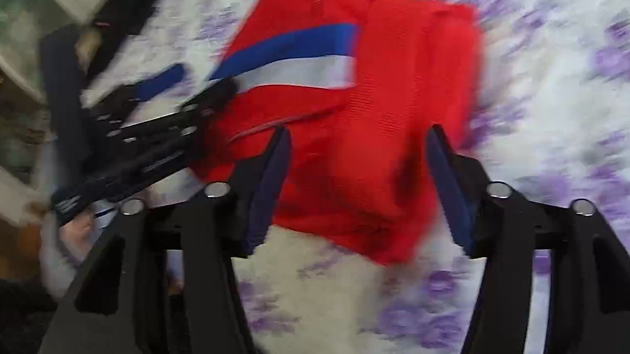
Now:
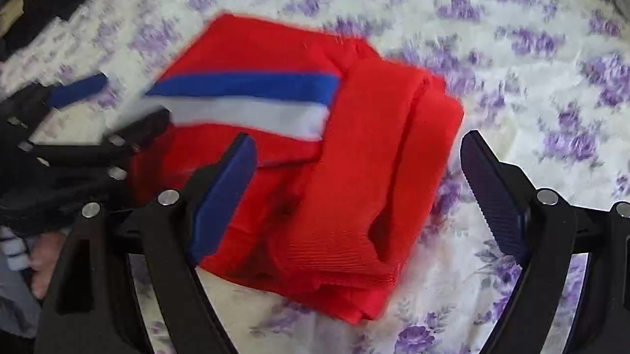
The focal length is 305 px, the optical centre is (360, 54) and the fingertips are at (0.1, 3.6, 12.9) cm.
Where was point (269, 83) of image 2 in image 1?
[301, 42]
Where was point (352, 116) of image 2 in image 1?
[368, 61]
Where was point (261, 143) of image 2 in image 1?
[298, 98]
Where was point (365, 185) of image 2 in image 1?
[382, 129]
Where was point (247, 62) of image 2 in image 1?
[280, 24]
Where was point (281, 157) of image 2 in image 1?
[315, 108]
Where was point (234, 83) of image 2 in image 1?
[275, 49]
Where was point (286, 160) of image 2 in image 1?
[319, 111]
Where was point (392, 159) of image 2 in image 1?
[407, 100]
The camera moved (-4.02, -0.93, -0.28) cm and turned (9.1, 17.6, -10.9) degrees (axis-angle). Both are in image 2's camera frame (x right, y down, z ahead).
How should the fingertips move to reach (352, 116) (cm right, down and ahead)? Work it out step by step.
Match in image 1: (368, 61)
Lens distortion: small
With the camera's turn undone = (368, 61) rotated by (-9.1, -17.6, 10.9) degrees = (265, 104)
Disparity in x = 265 - 352 = -87 px
Pixels from centre = 265 - 360 = -95 px
Depth = (focal length * move right - pixels from centre * move ahead) / disparity = (305 * (-4.02) - (-95) * (-0.28)) / (-87) = (-1226.1 - 26.6) / (-87) = -1252.7 / (-87) = 14.4 cm
Right of the camera = (x - centre x) * depth / focal length = (352 - 360) * 14.4 / 305 = -0.4 cm
Down from the camera = (y - centre y) * depth / focal length = (116 - 54) * 14.4 / 305 = 2.9 cm
From the fingertips = (right, down, depth) - fingertips = (-0.4, 2.9, 14.4) - (0.1, 3.6, 12.9) = (-0.5, -0.7, 1.5) cm
Between the fingers? no
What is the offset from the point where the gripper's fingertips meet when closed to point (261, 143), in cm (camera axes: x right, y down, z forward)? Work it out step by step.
Match in image 1: (298, 98)
Lens distortion: small
With the camera's turn undone = (298, 98) rotated by (-9.1, -17.6, 10.9) degrees = (172, 133)
Disparity in x = 172 - 261 = -89 px
Pixels from centre = 172 - 360 = -188 px
Depth = (focal length * move right - pixels from centre * move ahead) / disparity = (305 * (-4.02) - (-188) * (-0.28)) / (-89) = (-1226.1 - 52.64) / (-89) = -1278.74 / (-89) = 14.4 cm
Right of the camera: about -5.0 cm
Down from the camera: about 4.5 cm
From the fingertips = (right, down, depth) - fingertips = (-5.0, 4.5, 14.4) - (0.1, 3.6, 12.9) = (-5.1, 0.9, 1.5) cm
Between the fingers? no
